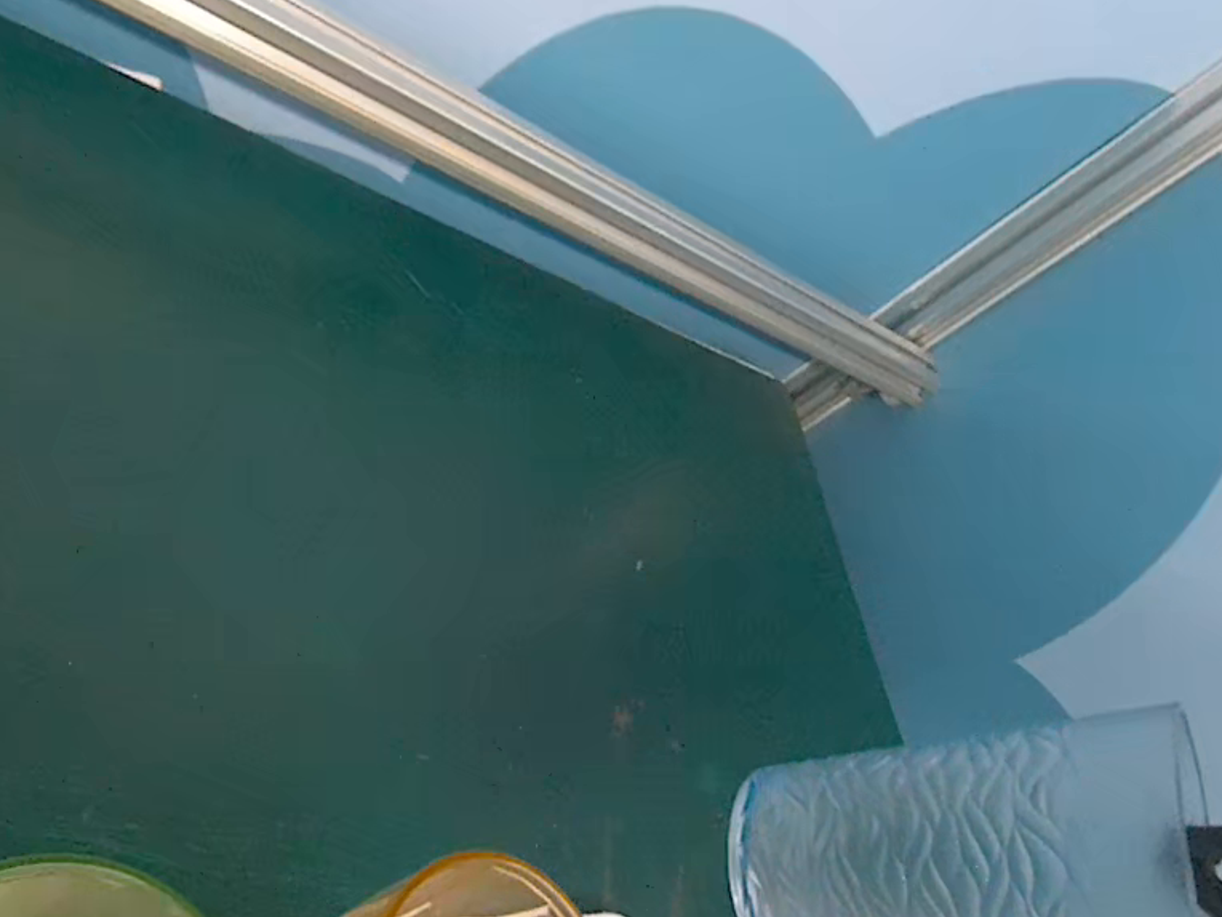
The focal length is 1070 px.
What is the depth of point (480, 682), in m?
0.50
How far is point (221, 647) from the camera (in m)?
0.41
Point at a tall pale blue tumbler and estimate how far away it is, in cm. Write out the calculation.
Pixel: (992, 858)
Edges: (736, 909), (1185, 853)
Size in pixels = √((1185 - 736)² + (909 - 853)²) = 452 px
True size ≈ 15.2 cm
Depth = focal length · true size / size in pixels = 1070 · 15.2 / 452 = 36.0 cm
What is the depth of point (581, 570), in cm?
57.8
